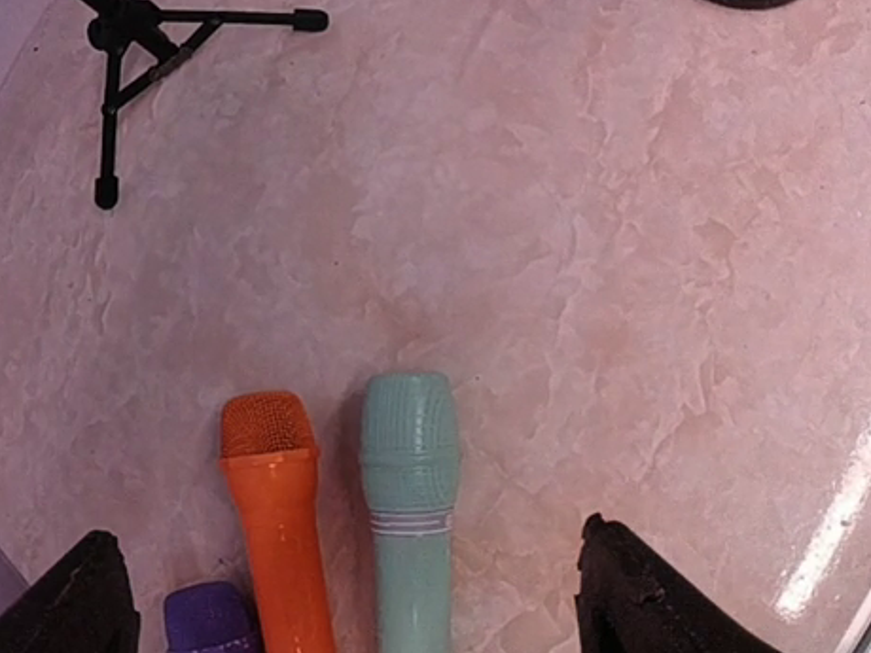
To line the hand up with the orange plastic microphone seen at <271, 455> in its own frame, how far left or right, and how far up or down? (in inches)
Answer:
left: 1.3 inches / down: 5.1 inches
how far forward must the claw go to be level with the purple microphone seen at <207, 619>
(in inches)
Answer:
about 4.4 inches
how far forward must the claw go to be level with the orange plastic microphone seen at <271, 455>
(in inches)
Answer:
about 6.0 inches
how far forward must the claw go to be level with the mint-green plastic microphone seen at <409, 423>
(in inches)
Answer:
about 5.8 inches
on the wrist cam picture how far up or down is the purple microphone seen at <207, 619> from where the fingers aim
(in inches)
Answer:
down: 8.1 inches
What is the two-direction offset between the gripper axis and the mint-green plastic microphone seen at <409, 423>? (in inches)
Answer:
right: 1.0 inches / down: 4.1 inches
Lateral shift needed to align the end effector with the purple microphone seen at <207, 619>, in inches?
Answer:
left: 2.7 inches
